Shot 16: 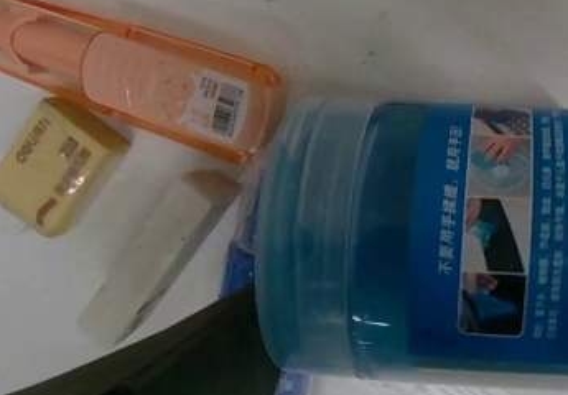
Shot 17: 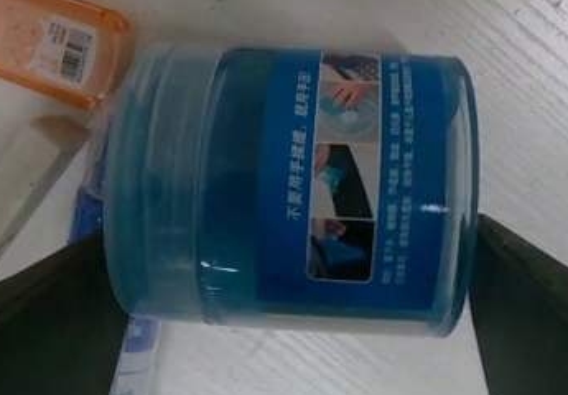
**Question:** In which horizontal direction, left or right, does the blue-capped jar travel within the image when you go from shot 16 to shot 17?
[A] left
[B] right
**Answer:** A

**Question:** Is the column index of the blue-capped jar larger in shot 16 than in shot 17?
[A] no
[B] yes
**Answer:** B

